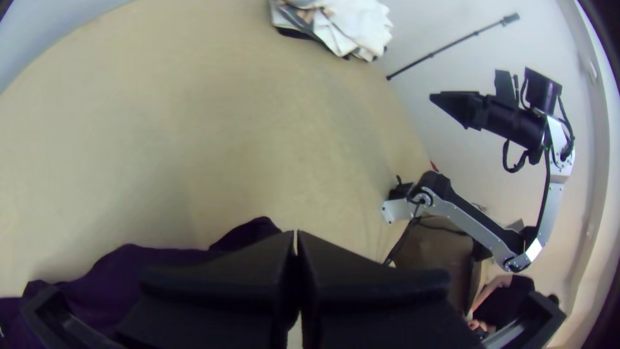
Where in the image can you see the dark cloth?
[122, 272]

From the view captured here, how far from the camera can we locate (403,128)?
562mm

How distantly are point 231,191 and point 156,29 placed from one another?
32.2 cm

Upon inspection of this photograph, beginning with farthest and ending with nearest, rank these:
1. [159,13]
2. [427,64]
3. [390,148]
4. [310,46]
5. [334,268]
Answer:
[427,64] > [390,148] > [310,46] > [159,13] > [334,268]

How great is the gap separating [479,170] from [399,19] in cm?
101.0

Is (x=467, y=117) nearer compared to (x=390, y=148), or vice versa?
(x=467, y=117)

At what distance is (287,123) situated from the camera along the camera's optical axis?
0.371m

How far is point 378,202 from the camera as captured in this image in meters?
0.457

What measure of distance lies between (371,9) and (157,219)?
62.3 cm

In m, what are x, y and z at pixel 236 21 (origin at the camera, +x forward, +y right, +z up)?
(0.352, -0.115, 0.314)

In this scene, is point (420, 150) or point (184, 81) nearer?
point (184, 81)

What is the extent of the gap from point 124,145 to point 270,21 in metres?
0.377

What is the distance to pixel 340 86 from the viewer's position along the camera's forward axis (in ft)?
1.493

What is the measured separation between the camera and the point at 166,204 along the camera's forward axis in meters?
0.259

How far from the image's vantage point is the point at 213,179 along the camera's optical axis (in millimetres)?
296

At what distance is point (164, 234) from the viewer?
25.0 centimetres

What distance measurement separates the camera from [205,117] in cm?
30.2

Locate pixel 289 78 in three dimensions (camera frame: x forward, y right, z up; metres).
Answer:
(0.390, -0.009, 0.189)
